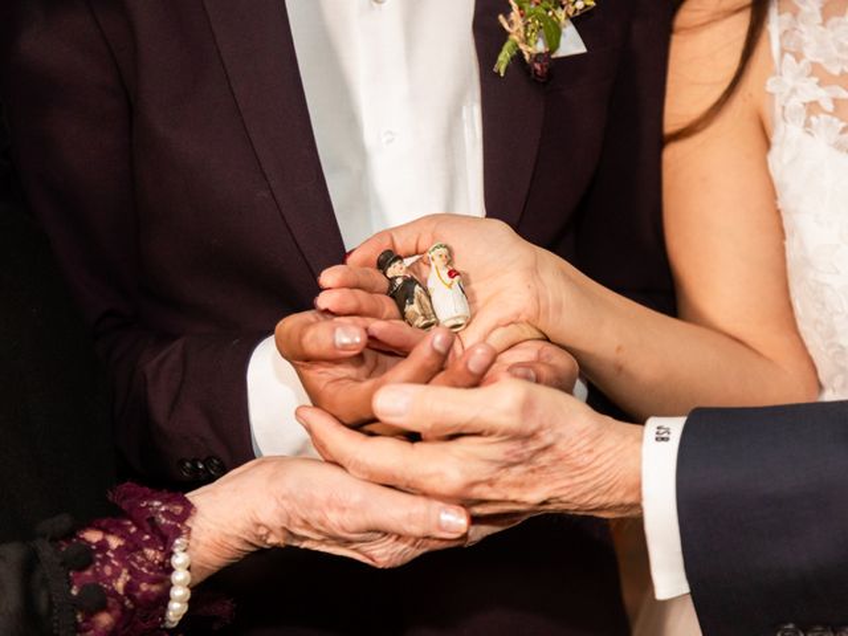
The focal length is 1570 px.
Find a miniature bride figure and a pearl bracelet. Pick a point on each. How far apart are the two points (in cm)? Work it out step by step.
Miniature bride figure: pixel (447, 289), depth: about 84.9 cm
Pearl bracelet: pixel (179, 584), depth: about 79.9 cm
Difference in the image plane: about 20.4 cm
Depth difference = 84.9 - 79.9 = 5.0 cm
Total distance = sqrt(difference in the image plane^2 + depth difference^2) = sqrt(20.4^2 + 5.0^2) = 21.0 cm
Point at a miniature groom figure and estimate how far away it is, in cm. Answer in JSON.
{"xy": [407, 292], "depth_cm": 85.0}
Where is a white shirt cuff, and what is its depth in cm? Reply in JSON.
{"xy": [663, 506], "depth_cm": 81.4}
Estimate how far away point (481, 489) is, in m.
0.81
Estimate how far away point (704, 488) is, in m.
0.80
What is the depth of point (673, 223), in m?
0.97
